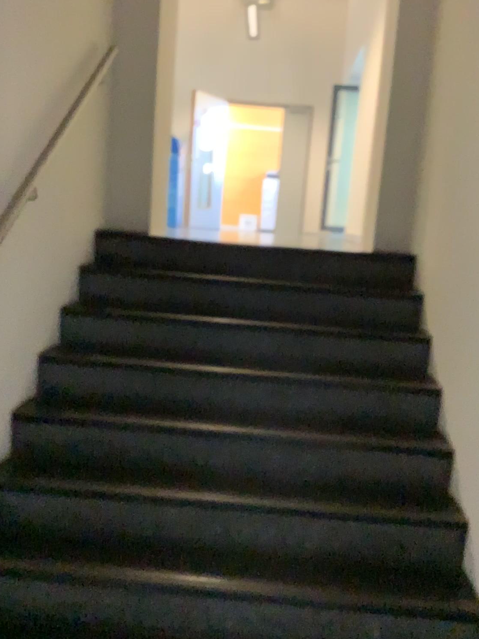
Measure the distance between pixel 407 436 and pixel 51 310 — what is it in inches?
62.0

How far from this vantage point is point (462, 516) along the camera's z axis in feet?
7.56

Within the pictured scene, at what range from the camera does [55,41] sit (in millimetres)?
2757

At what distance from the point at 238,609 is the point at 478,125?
1881 millimetres

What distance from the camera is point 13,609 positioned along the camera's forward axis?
2.13 meters

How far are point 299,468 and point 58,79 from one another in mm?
1799

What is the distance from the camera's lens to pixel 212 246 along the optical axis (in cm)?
361

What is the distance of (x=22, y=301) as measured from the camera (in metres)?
2.59

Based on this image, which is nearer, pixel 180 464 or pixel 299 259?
pixel 180 464

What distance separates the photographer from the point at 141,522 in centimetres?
235

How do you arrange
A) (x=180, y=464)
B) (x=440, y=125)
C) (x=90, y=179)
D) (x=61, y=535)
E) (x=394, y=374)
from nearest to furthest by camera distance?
1. (x=61, y=535)
2. (x=180, y=464)
3. (x=394, y=374)
4. (x=440, y=125)
5. (x=90, y=179)

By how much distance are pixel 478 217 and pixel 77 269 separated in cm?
184

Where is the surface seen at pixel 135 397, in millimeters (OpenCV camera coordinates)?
(-422, 317, 2801)

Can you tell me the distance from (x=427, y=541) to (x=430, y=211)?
158cm

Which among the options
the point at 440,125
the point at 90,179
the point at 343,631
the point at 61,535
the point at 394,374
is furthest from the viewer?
the point at 90,179

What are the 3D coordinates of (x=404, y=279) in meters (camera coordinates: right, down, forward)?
(0.85, -0.21, 3.53)

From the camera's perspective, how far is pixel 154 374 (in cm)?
291

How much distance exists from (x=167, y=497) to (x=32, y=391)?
0.75m

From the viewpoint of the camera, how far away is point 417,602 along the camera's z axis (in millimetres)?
2095

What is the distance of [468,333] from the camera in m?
2.43

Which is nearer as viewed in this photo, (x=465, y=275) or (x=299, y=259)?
(x=465, y=275)

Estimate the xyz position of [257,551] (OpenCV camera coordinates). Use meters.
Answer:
(0.06, 0.78, 2.31)

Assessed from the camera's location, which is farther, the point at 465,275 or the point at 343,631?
the point at 465,275
